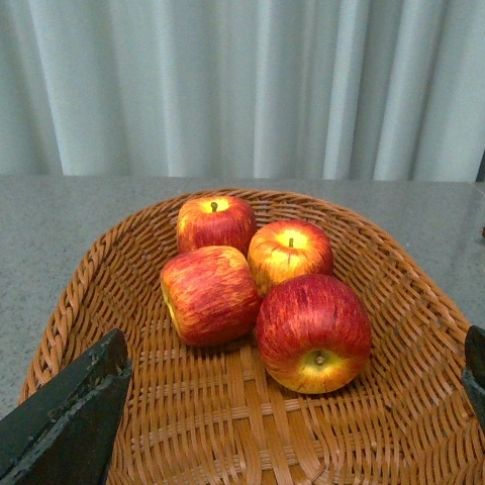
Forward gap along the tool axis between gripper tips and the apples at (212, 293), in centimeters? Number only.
13.1
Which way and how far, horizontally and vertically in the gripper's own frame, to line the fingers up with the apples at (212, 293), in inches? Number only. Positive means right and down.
-1.3, 3.3
